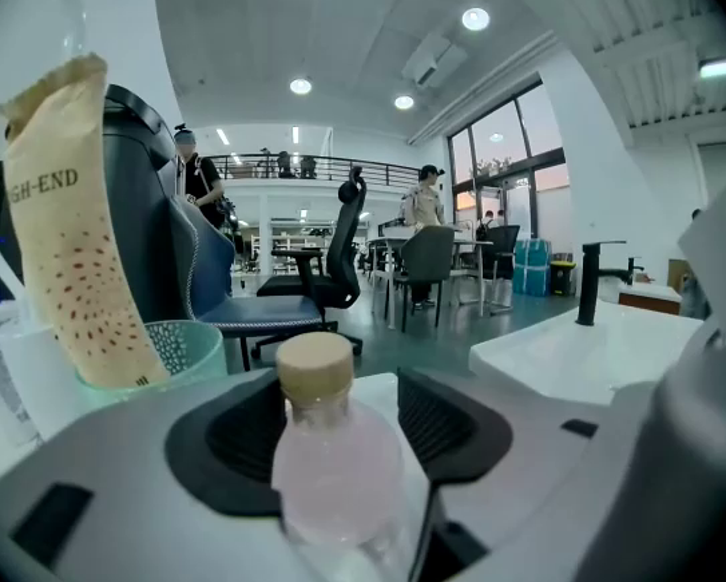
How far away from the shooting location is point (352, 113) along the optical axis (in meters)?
4.19

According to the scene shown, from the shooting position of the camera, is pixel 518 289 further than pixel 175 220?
Yes

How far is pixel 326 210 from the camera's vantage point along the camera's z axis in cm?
515.1

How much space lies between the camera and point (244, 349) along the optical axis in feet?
2.61

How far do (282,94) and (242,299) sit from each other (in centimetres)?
557.2

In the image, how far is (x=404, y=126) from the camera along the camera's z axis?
4789 millimetres

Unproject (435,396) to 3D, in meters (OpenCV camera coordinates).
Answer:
(0.026, 0.038, 0.068)

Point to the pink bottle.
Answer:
(324, 455)

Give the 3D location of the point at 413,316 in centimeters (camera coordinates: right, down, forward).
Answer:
(48.2, 24.3, 190.8)

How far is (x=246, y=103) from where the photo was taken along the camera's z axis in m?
3.20

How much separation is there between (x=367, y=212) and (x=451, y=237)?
4542 mm

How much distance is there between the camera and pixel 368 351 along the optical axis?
4.086 ft

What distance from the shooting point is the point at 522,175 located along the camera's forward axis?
3.32m

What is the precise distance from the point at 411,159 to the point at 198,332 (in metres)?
6.91

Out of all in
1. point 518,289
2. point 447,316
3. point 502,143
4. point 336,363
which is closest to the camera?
point 336,363

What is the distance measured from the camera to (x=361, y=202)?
3.194 ft

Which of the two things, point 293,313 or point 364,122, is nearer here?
point 293,313

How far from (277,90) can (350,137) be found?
2317 millimetres
